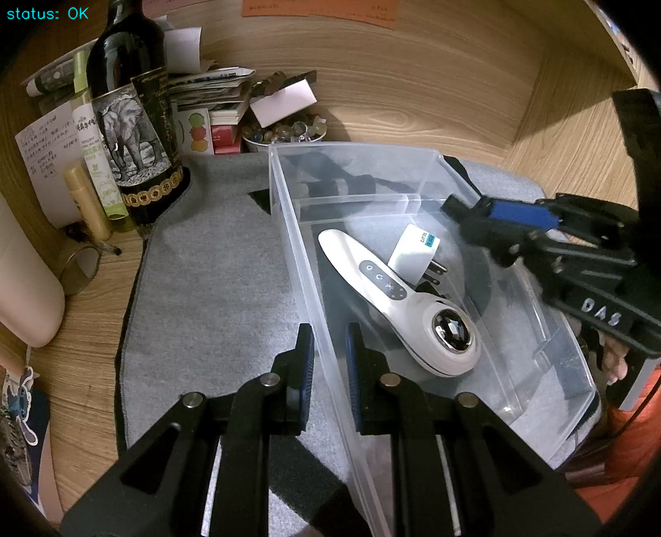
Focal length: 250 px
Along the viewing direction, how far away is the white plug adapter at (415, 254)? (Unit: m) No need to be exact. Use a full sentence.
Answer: The white plug adapter at (415, 254) appears at a camera distance of 0.18 meters.
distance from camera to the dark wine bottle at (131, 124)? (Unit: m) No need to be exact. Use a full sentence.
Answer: Along the camera's viewing axis, the dark wine bottle at (131, 124) is 0.12 meters out.
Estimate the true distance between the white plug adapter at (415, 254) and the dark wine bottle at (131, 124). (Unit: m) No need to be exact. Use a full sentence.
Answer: A straight line from the white plug adapter at (415, 254) to the dark wine bottle at (131, 124) would be 0.24 meters long.
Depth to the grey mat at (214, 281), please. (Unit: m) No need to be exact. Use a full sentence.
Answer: In camera coordinates, the grey mat at (214, 281) has a depth of 0.19 meters.
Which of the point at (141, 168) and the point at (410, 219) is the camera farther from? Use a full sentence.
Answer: From the camera's viewpoint, the farther of the point at (141, 168) and the point at (410, 219) is the point at (410, 219).
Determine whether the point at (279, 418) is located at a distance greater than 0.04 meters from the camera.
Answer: yes
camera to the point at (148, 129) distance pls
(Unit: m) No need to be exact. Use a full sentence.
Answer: Along the camera's viewing axis, the point at (148, 129) is 0.14 meters out.
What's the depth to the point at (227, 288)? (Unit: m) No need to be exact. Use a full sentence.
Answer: The image puts the point at (227, 288) at a depth of 0.18 meters.
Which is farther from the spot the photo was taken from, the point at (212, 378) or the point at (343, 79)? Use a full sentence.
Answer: From the camera's viewpoint, the farther of the point at (212, 378) and the point at (343, 79) is the point at (343, 79).
